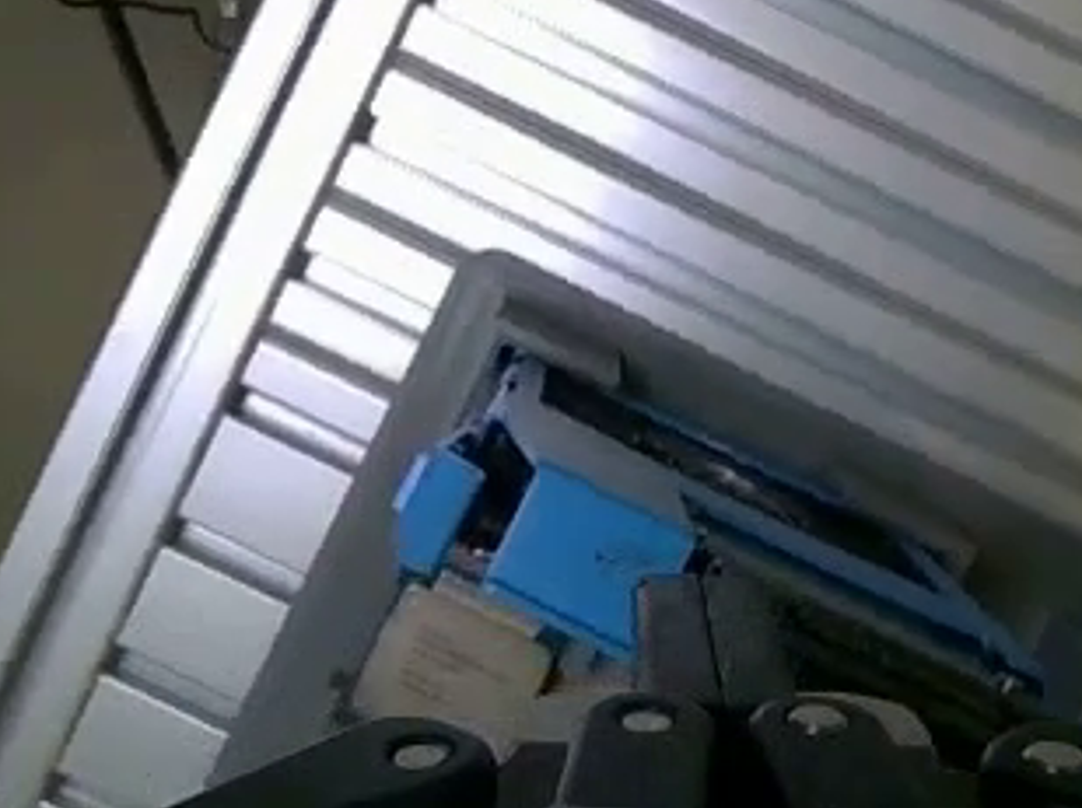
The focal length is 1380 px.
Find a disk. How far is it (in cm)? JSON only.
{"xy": [597, 543], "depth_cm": 20.3}
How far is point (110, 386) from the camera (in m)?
0.365
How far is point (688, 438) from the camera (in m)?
0.331
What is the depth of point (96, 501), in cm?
37.1
